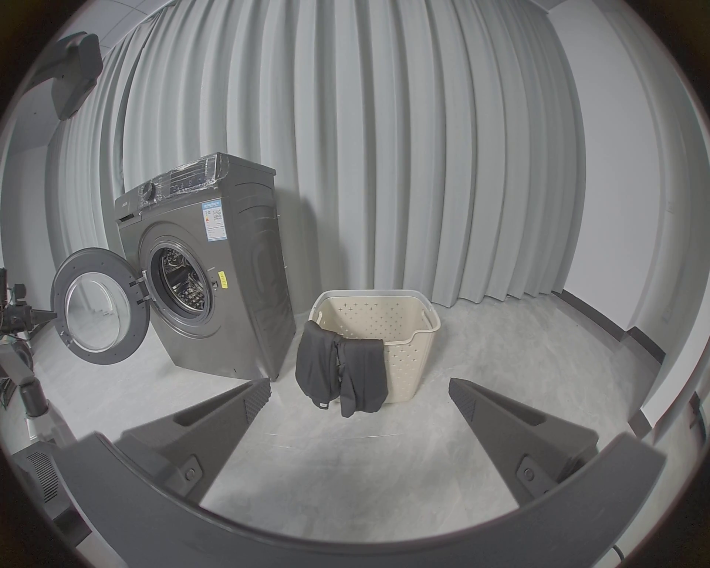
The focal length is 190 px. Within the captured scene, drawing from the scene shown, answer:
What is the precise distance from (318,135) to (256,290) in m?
0.783

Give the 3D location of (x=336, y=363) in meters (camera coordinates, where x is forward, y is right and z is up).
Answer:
(0.499, -0.053, -0.218)

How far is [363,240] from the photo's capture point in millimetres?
1023

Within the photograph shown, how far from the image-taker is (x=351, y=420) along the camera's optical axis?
0.585 meters

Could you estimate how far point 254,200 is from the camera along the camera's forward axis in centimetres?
59.2

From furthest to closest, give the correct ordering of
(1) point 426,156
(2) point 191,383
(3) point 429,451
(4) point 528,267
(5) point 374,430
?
1. (4) point 528,267
2. (1) point 426,156
3. (2) point 191,383
4. (5) point 374,430
5. (3) point 429,451

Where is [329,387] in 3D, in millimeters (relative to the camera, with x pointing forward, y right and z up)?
(515, -77, -302)

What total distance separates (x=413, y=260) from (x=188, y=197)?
3.590ft

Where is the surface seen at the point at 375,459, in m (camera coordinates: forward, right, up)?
(0.457, 0.057, -0.536)

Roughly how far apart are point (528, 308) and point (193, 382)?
2.152m

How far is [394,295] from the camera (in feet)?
2.370

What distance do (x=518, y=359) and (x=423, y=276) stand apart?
70.4cm

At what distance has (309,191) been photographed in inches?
36.25

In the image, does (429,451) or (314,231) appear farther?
(314,231)

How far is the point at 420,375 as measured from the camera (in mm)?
583

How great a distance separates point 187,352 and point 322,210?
94.4cm

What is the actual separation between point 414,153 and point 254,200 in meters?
0.827

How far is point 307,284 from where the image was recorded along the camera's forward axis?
117.8 centimetres

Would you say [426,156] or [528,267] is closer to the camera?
[426,156]

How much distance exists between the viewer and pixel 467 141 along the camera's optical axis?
2.623 ft

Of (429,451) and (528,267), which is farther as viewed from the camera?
(528,267)

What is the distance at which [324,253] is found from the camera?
1.053m

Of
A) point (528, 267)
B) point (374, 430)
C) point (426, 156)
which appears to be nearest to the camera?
point (374, 430)
